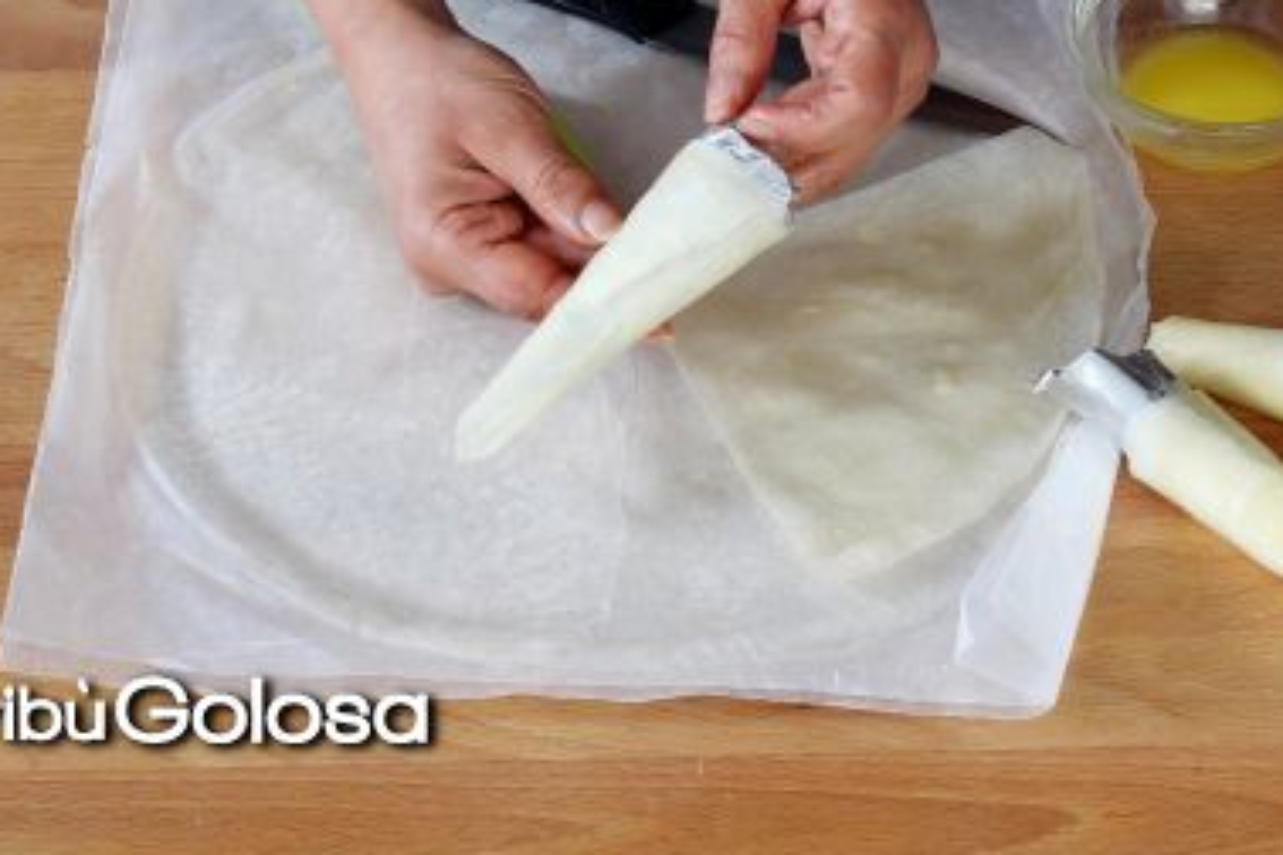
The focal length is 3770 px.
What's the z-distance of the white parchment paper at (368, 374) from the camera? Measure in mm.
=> about 1190 millimetres
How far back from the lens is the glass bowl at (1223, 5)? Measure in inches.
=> about 51.0 inches
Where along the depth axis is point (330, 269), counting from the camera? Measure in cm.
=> about 122.0 centimetres
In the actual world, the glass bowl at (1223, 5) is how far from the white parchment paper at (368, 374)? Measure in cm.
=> about 32.6 centimetres
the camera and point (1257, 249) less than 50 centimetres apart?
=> no
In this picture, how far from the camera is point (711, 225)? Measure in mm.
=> about 1127 millimetres
